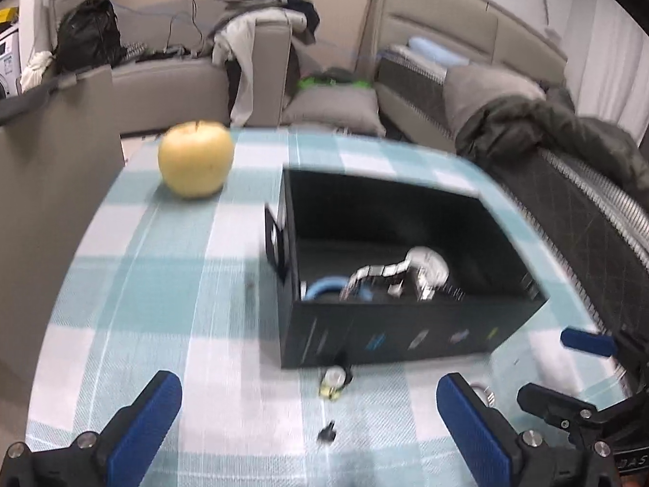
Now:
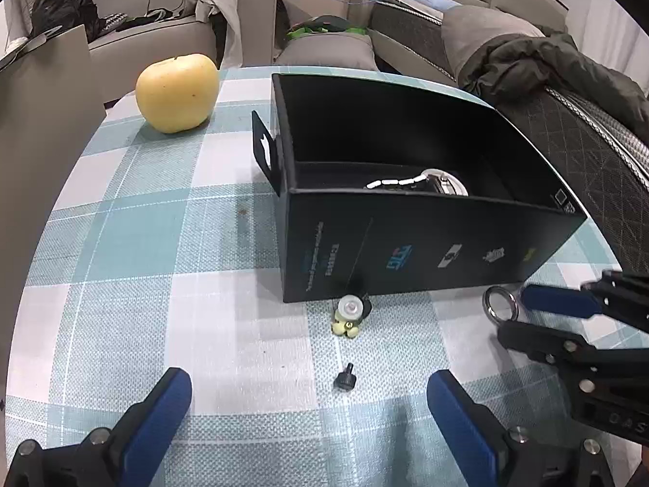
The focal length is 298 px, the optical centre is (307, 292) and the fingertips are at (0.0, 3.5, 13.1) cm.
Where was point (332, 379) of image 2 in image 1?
[317, 433]
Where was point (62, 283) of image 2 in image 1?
[87, 328]
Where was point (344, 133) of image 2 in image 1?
[342, 220]
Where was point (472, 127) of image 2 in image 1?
[457, 213]
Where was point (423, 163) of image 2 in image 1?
[411, 242]
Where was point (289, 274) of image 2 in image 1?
[287, 349]
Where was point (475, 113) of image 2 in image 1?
[460, 202]
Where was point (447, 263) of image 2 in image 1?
[416, 344]
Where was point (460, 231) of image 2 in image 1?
[428, 320]
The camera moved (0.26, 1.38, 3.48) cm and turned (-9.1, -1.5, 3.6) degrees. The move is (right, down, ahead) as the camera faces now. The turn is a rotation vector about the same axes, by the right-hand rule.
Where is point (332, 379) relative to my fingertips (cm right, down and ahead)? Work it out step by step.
Same point in image 1: (317, 433)
Lens distortion: small
Without the rotation = (317, 433) rotated by (9.1, 1.5, -3.6) degrees = (331, 378)
Parallax in x = 331 - 332 = -1 px, too small to triangulate
Depth by eye ≈ 13.0 cm
Right of the camera = (x - centre x) * depth / focal length = (332 - 307) * 13.0 / 298 = 1.1 cm
Down from the camera = (y - centre y) * depth / focal length = (379 - 292) * 13.0 / 298 = 3.8 cm
Offset = (right, down, depth) - fingertips = (1.1, 3.8, 13.0) - (0.0, 3.5, 13.1) = (1.1, 0.3, -0.1) cm
Between the fingers? yes
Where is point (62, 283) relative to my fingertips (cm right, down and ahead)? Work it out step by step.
Same point in image 1: (87, 328)
Lens distortion: too large to triangulate
Depth by eye ≈ 13.9 cm
Right of the camera ≈ -15.3 cm
Down from the camera ≈ -0.5 cm
Offset = (right, down, depth) - fingertips = (-15.3, -0.5, 13.9) - (0.0, 3.5, 13.1) = (-15.3, -4.0, 0.8) cm
Between the fingers? no
